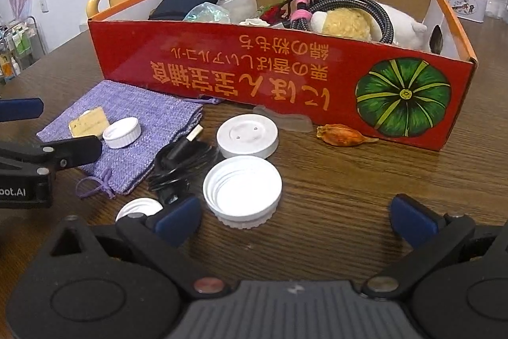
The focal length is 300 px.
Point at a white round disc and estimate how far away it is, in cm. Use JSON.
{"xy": [247, 135], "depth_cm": 19.0}
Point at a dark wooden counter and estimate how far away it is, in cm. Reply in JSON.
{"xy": [497, 178], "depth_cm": 16.9}
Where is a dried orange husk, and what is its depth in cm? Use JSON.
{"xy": [344, 134], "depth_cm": 19.1}
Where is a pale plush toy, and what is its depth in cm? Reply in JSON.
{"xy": [405, 27], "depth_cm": 27.6}
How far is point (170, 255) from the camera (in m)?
0.065
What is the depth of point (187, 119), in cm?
20.3
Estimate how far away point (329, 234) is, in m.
0.144
